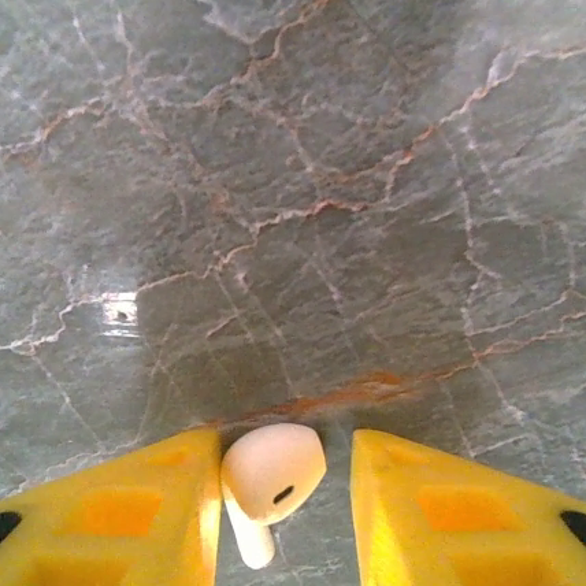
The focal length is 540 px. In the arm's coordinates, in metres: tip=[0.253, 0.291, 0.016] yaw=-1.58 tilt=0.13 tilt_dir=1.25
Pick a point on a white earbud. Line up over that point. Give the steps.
White earbud: pixel (273, 466)
Where the gripper would land: (286, 454)
Gap right in the image ≈ -0.001 m
Gap up in the image ≈ 0.003 m
Image right, in the arm's axes = (cos(yaw), sin(yaw)) = (cos(-1.58), sin(-1.58)) = (-0.009, -1.000)
Image up, in the arm's axes = (-sin(yaw), cos(yaw)) = (1.000, -0.009)
Move = gap right × image right + gap up × image up = -0.001 × (-0.009, -1.000) + 0.003 × (1.000, -0.009) = (0.003, 0.001) m
New position = tip + move = (0.253, 0.291) + (0.003, 0.001) = (0.256, 0.292) m
Length of the move = √(0.003² + 0.001²) = 0.003 m
Lined up before the move (within 0.02 m)? 0.003 < 0.02, so yes
